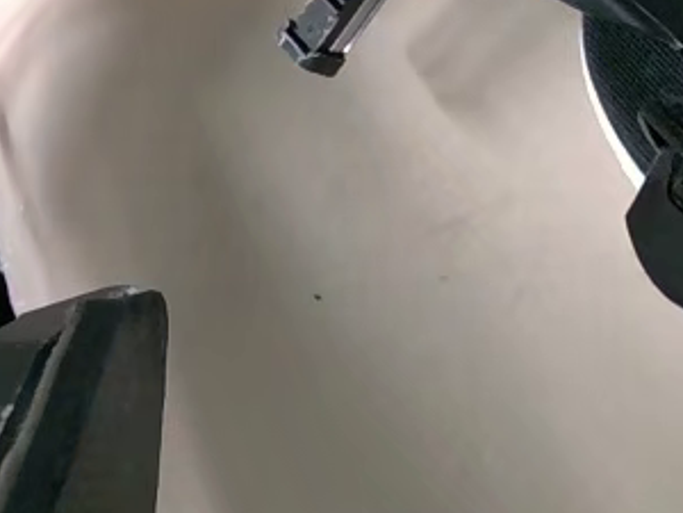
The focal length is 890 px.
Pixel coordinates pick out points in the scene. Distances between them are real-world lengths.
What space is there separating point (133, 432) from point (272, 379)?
123 mm

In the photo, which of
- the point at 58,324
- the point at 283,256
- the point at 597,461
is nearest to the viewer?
the point at 58,324

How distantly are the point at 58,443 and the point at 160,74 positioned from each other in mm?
209

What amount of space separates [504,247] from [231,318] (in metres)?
0.076

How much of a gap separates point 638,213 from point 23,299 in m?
0.235

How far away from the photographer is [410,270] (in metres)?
0.186

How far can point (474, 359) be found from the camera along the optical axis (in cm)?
17.1

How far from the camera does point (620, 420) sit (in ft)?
0.488

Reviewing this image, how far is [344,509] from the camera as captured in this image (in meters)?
0.182

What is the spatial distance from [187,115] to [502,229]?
111mm

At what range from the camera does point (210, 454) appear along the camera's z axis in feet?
0.695

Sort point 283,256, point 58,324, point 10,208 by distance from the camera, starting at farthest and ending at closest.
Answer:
point 10,208
point 283,256
point 58,324

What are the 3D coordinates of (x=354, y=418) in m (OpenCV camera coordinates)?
(0.003, 0.034, 0.187)

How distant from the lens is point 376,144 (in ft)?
0.654

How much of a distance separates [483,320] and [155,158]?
12.2cm

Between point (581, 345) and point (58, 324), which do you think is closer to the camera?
point (58, 324)

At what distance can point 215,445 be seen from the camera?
21.1 cm

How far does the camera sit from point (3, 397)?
6.9 cm

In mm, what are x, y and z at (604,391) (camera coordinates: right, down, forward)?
(45, 23, 152)

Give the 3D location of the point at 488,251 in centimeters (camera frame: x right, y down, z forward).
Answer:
(2.9, -0.1, 17.4)

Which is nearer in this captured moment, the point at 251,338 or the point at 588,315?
the point at 588,315

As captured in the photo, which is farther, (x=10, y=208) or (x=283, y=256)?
(x=10, y=208)

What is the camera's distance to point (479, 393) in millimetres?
168
